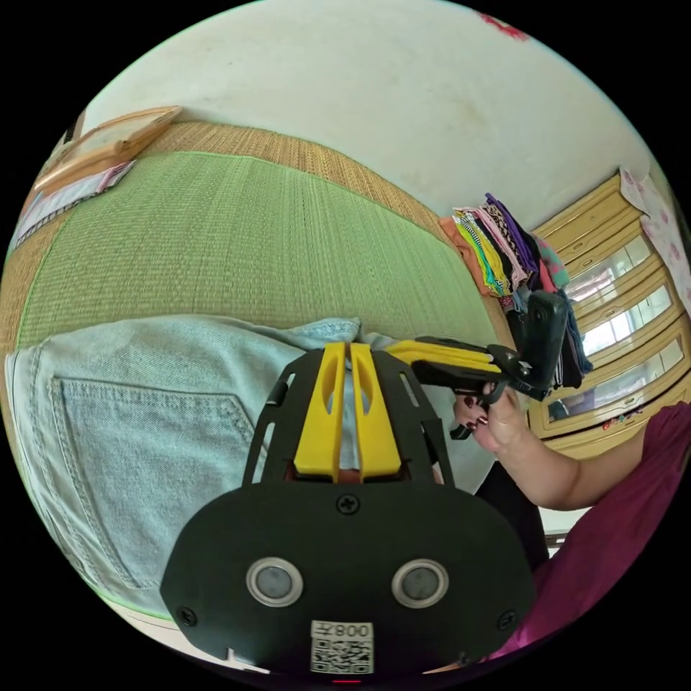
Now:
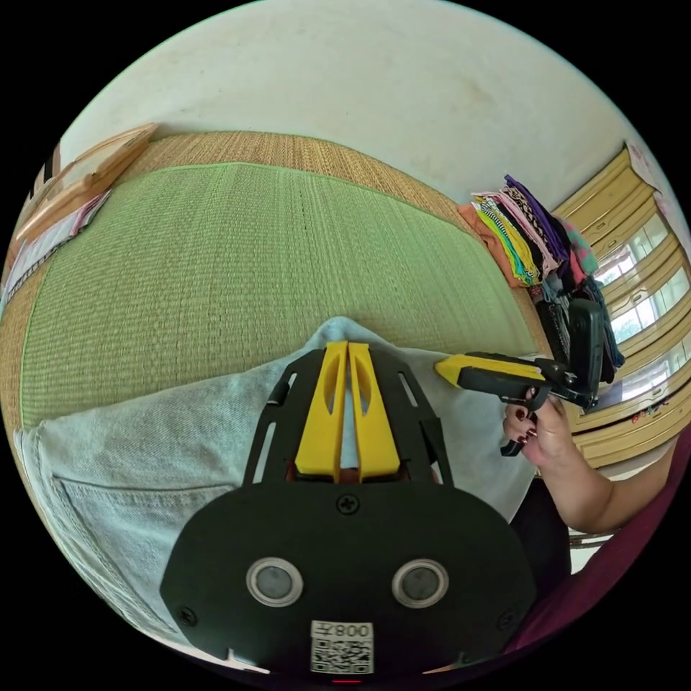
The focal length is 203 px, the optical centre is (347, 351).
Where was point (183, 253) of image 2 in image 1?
[204, 223]
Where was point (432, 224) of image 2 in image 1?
[412, 232]
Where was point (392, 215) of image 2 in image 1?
[377, 219]
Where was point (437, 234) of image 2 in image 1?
[416, 240]
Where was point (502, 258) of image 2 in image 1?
[475, 268]
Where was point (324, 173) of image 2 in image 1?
[323, 177]
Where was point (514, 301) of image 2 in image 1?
[483, 308]
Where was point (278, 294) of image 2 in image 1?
[280, 265]
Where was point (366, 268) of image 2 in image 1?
[350, 257]
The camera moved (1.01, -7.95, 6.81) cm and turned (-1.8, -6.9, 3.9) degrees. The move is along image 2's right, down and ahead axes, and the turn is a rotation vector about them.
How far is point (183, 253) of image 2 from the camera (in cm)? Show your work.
Same point in image 1: (204, 223)
Lens distortion: too large to triangulate
Depth by eye ≈ 24.0 cm
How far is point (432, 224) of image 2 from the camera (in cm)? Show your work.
Same point in image 1: (412, 232)
Lens distortion: too large to triangulate
Depth by eye ≈ 62.7 cm
